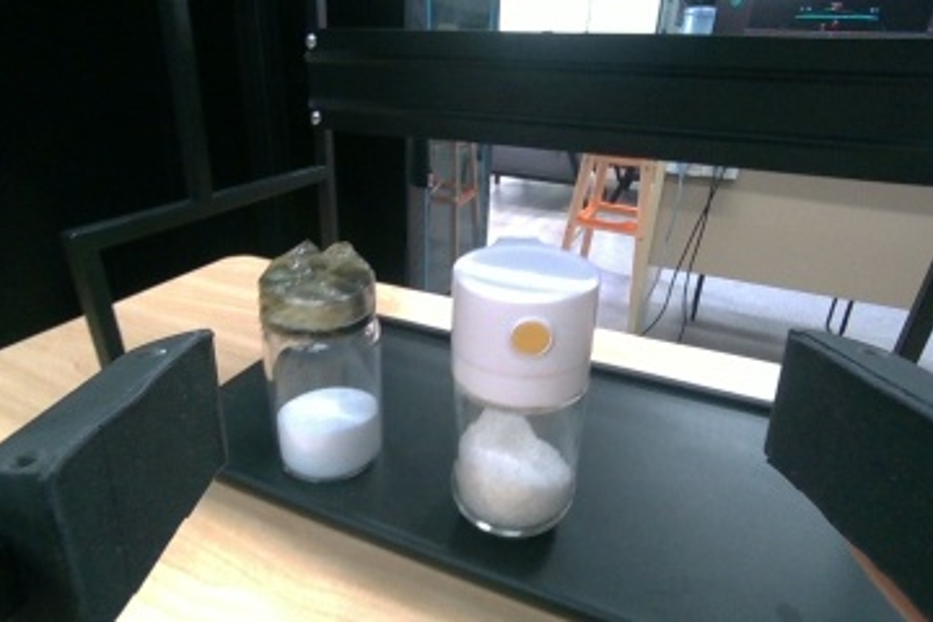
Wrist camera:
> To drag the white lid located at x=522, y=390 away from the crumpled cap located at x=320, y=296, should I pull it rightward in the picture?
yes
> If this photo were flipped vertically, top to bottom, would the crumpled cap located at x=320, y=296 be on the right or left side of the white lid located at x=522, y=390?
left
